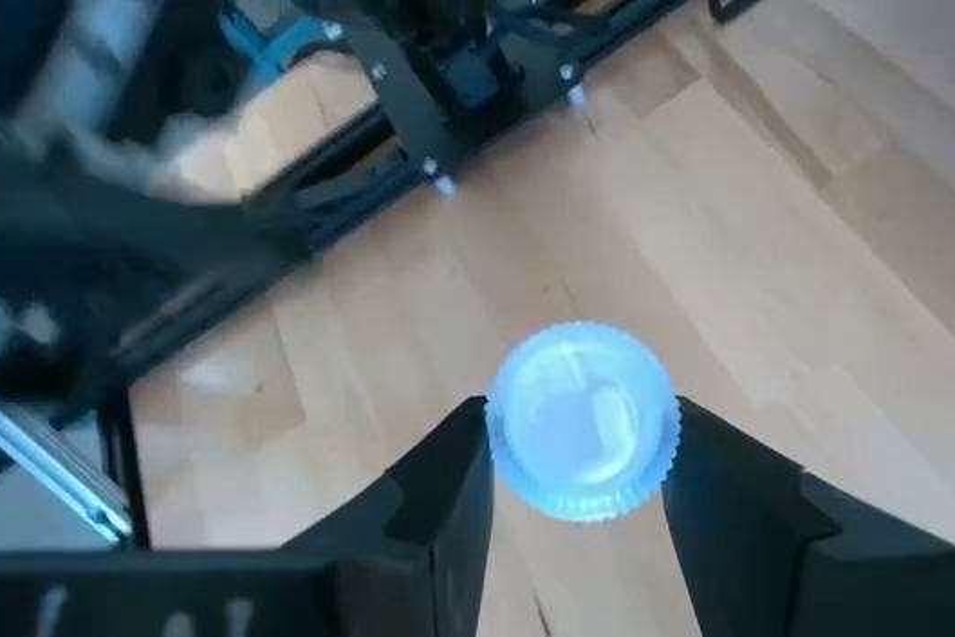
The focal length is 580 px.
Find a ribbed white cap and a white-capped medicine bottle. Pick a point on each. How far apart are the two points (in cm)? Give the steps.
Ribbed white cap: at (658, 443), depth ≈ 8.7 cm
White-capped medicine bottle: at (578, 424), depth ≈ 8.8 cm
Offset across the image ≈ 1.2 cm
Depth offset = 8.8 − 8.7 = 0.1 cm
Distance = √(offset across the image² + depth offset²) = √(1.2² + 0.1²) = 1.2 cm
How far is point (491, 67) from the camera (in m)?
0.363
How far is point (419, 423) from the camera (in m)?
0.349
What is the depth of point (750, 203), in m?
0.322
